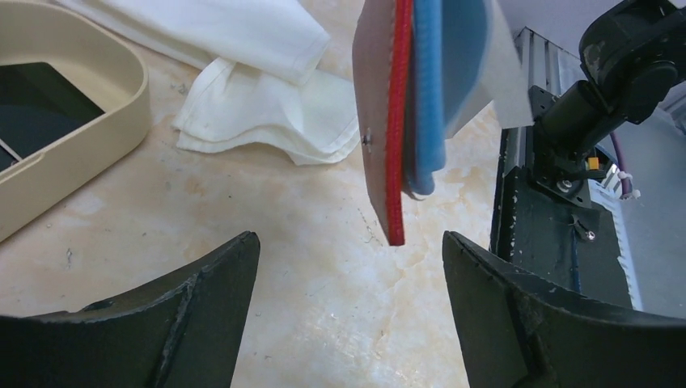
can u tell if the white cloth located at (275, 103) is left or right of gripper left
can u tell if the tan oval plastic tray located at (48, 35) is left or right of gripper left
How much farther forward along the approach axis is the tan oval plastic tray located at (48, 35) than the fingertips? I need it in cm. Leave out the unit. 13.0
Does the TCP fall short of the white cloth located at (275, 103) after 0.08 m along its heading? yes
